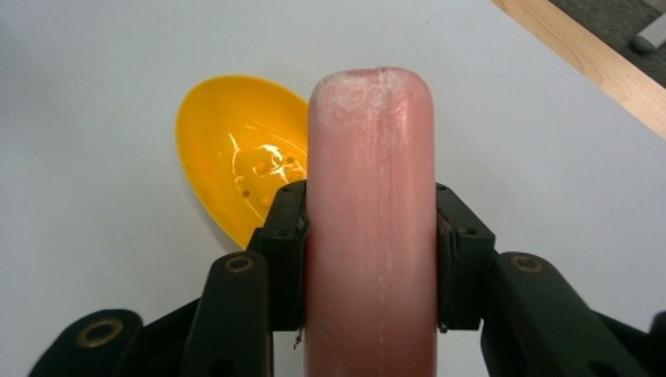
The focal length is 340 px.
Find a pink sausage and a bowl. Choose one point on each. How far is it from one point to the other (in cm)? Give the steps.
Pink sausage: at (373, 212), depth ≈ 7.5 cm
Bowl: at (237, 167), depth ≈ 19.2 cm
Offset in the image plane ≈ 6.4 cm
Depth offset = 19.2 - 7.5 = 11.7 cm
Straight-line distance = sqrt(offset in the image plane^2 + depth offset^2) = sqrt(6.4^2 + 11.7^2) = 13.3 cm
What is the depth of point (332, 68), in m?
0.250
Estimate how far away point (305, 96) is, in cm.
24.2
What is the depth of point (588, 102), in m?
0.240
